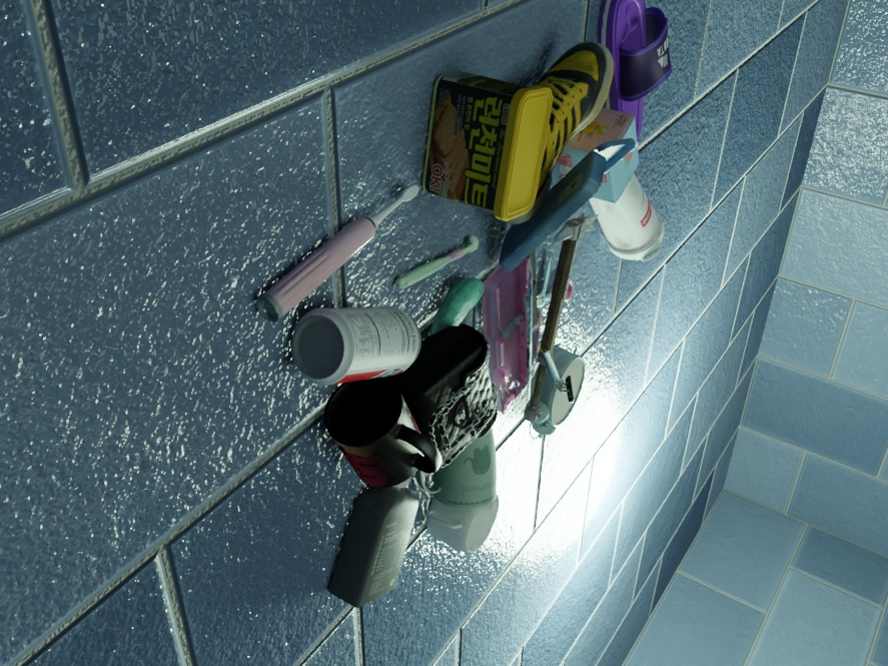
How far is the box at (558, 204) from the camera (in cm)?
109.4
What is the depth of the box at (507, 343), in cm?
122.5
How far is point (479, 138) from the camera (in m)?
0.898
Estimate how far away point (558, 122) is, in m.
0.990
